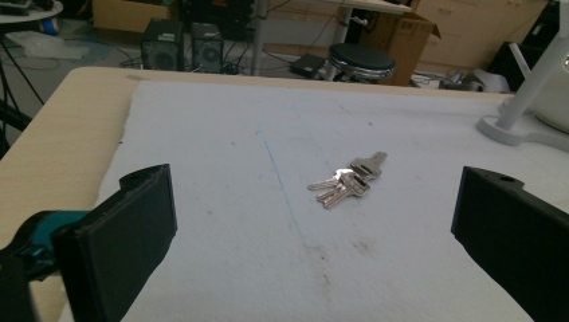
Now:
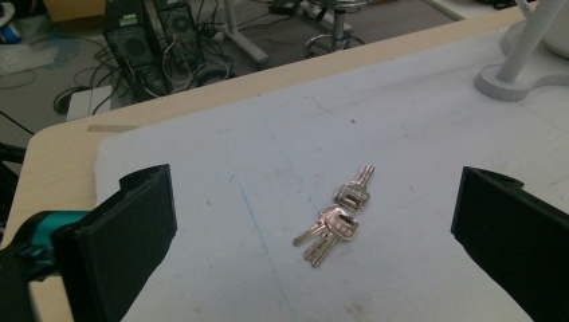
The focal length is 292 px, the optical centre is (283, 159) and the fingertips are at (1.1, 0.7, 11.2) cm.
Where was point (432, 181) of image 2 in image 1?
[437, 177]
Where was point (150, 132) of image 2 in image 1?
[187, 86]
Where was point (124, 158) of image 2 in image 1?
[161, 98]
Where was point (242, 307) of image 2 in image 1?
[253, 220]
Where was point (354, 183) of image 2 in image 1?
[368, 159]
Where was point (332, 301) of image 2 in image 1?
[339, 235]
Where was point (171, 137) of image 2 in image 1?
[205, 94]
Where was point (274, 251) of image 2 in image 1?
[289, 189]
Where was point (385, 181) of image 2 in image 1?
[396, 167]
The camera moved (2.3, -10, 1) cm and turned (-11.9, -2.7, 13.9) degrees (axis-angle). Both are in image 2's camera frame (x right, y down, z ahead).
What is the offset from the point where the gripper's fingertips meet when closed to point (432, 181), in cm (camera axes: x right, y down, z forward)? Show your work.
In image 1: (437, 177)
Lens distortion: small
With the camera's turn undone = (437, 177) rotated by (11.9, 2.7, -13.9) degrees = (451, 75)
Shift in y = 75 - 181 = -106 px
Pixels from centre = 75 - 159 = -84 px
Depth = (focal length * move down - pixels from centre * move ahead) / shift = (292 * (-10) - (-84) * 1) / (-106) = (-2920 - (-84)) / (-106) = -2836 / (-106) = 26.8 cm
Right of the camera ~ 13.9 cm
Down from the camera ~ 2.0 cm
Offset = (right, down, depth) - fingertips = (13.9, 2.0, 26.8) - (1.1, 0.7, 11.2) = (12.8, 1.3, 15.6) cm
Between the fingers? no
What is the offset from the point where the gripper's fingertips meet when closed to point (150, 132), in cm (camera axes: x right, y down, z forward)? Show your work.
In image 1: (187, 86)
Lens distortion: small
With the camera's turn undone = (187, 86) rotated by (11.9, 2.7, -13.9) degrees = (173, 45)
Shift in y = 45 - 132 = -87 px
Pixels from centre = 45 - 159 = -114 px
Depth = (focal length * move down - pixels from centre * move ahead) / shift = (292 * (-10) - (-114) * 1) / (-87) = (-2920 - (-114)) / (-87) = -2806 / (-87) = 32.3 cm
Right of the camera = (x - centre x) * depth / focal length = (150 - 283) * 32.3 / 292 = -14.7 cm
Down from the camera = (y - centre y) * depth / focal length = (132 - 159) * 32.3 / 292 = -3.0 cm
Offset = (right, down, depth) - fingertips = (-14.7, -3.0, 32.3) - (1.1, 0.7, 11.2) = (-15.8, -3.7, 21.1) cm
Between the fingers? no
